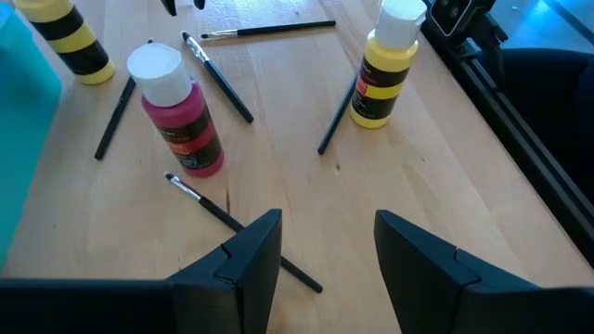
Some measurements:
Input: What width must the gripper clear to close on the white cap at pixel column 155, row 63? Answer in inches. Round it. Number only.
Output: 1
